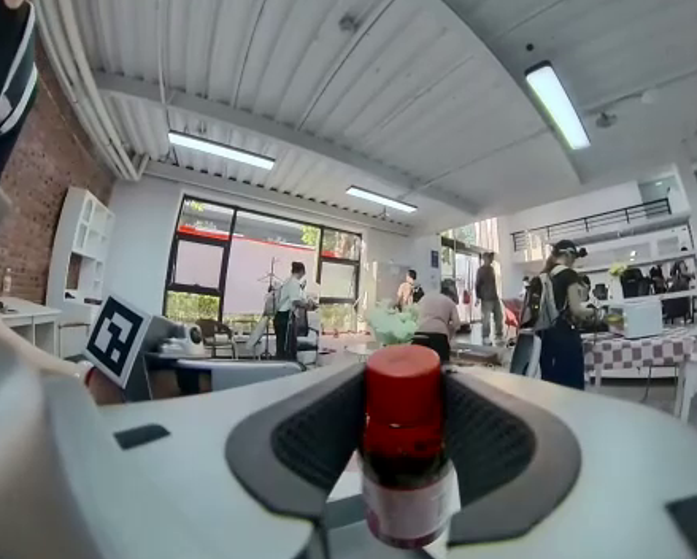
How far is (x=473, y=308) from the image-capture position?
512.6 centimetres

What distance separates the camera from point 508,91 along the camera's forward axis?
1382 millimetres

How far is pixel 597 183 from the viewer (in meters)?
2.090

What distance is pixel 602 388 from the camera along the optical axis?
5.560 feet

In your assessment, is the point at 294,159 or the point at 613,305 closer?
the point at 613,305

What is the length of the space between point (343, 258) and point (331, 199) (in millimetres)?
1278

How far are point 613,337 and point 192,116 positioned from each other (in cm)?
435.2

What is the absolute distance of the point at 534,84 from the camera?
973 millimetres

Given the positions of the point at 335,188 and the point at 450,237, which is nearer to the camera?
the point at 335,188

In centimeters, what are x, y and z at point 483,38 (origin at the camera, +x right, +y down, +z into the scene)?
(88.3, -171.5, 100.9)

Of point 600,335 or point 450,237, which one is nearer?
point 600,335

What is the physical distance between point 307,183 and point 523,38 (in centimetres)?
351.0

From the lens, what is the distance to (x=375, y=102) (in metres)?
1.899

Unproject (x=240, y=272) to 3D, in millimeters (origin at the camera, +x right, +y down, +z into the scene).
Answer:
(-1938, -94, 4294)

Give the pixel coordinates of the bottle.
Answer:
[405, 453]

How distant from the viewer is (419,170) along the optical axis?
9.901 ft

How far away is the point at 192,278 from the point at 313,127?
329.0 cm

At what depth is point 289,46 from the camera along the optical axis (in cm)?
137.9
